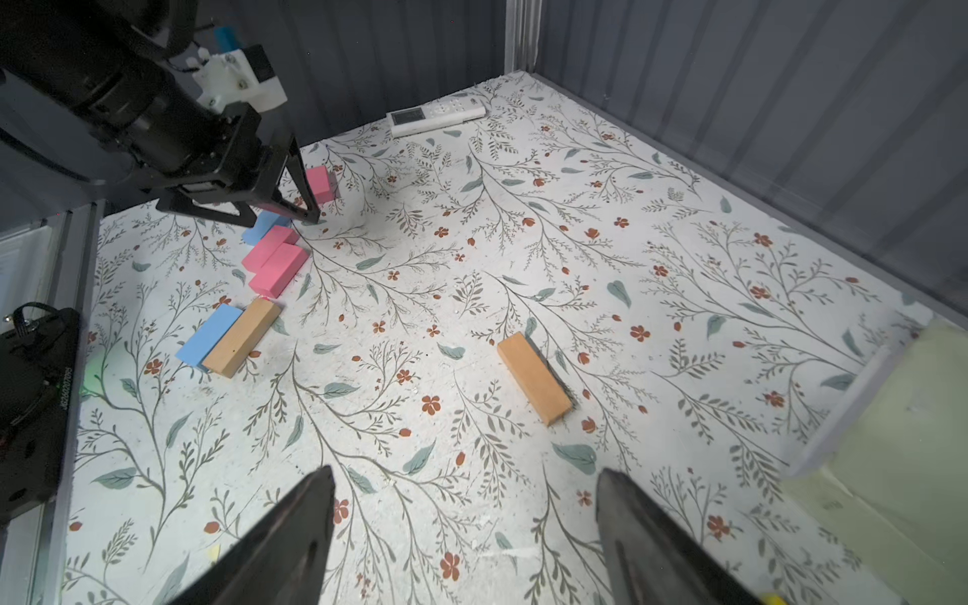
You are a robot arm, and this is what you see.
Would it be false to say the pink block at 280,236 is to the right of the tan block at 539,385 from the camera's view?
[A] no
[B] yes
B
Rotate this image 180 degrees: would the tan block at 539,385 then appear lower than the pink block at 280,236?
[A] no
[B] yes
A
Is it untrue that the pink block at 280,236 is not left of the tan block at 539,385?
[A] no
[B] yes
B
